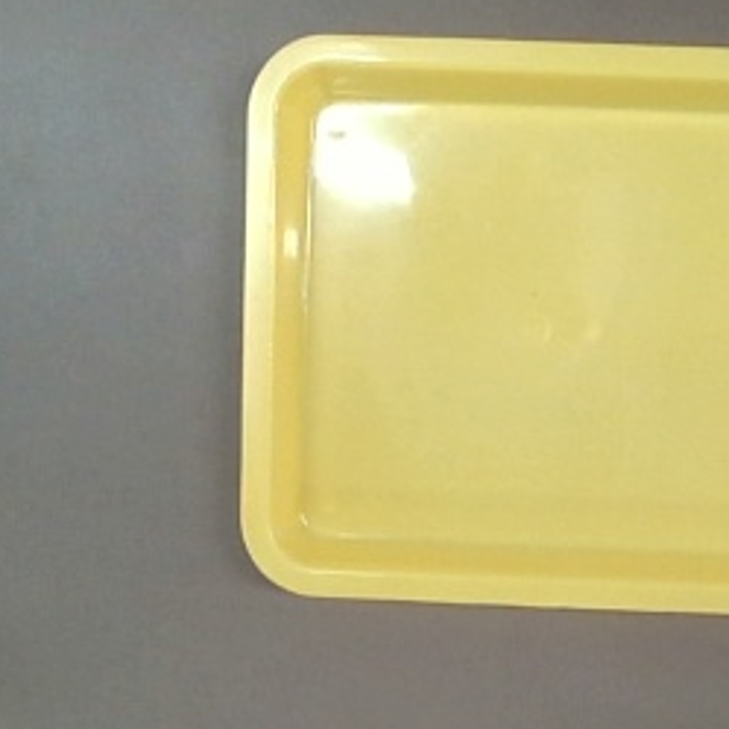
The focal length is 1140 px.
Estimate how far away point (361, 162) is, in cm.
55.8
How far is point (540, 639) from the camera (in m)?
0.577
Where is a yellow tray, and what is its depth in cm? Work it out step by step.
Position in the image: (598, 317)
Endpoints: (588, 607), (609, 45)
Size in pixels = sqrt((609 - 588)^2 + (607 - 45)^2) = 562 px
True size ≈ 26.9 cm
Distance from the camera = focal length * true size / size in pixels = 1140 * 26.9 / 562 = 54.6 cm
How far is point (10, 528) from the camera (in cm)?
57.8
